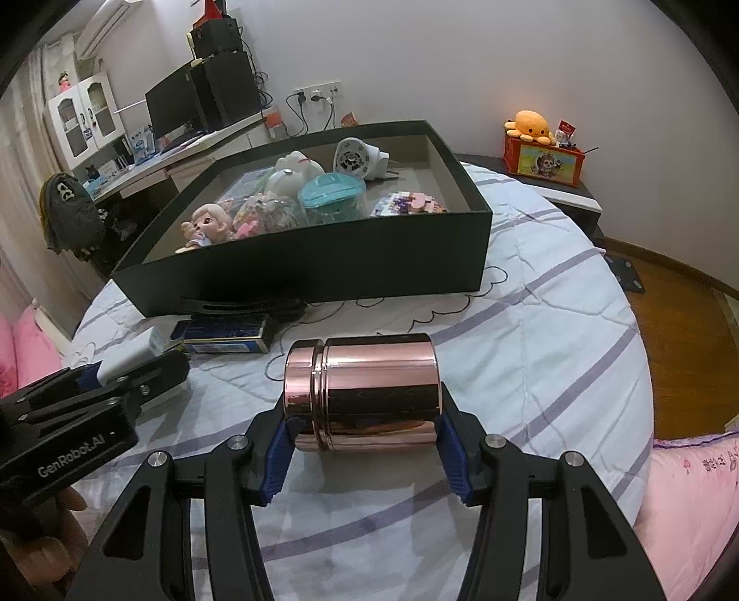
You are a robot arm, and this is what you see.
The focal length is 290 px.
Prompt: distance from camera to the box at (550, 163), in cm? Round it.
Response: 83 centimetres from the camera.

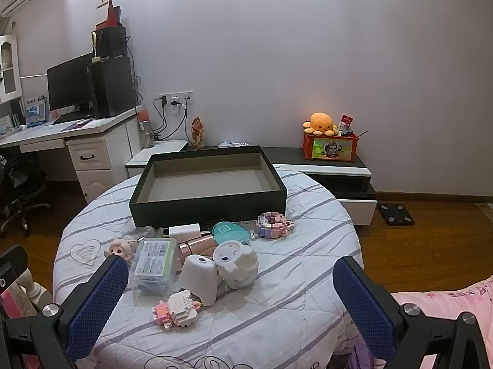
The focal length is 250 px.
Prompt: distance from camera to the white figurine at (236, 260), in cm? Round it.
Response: 28 centimetres from the camera.

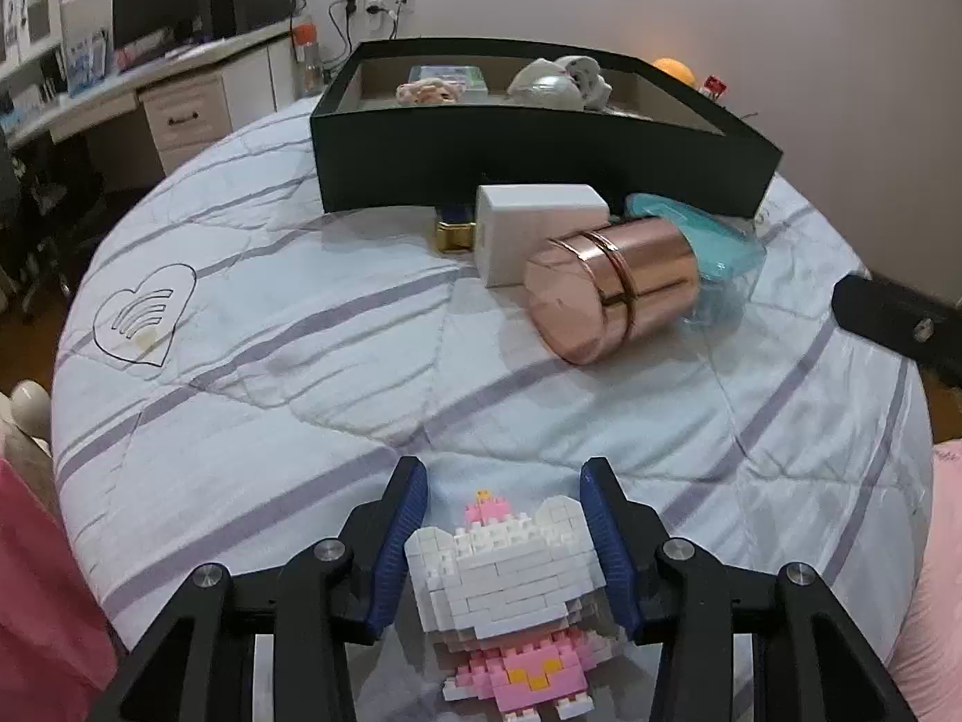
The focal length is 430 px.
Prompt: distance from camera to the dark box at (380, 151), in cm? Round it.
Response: 18 centimetres from the camera.

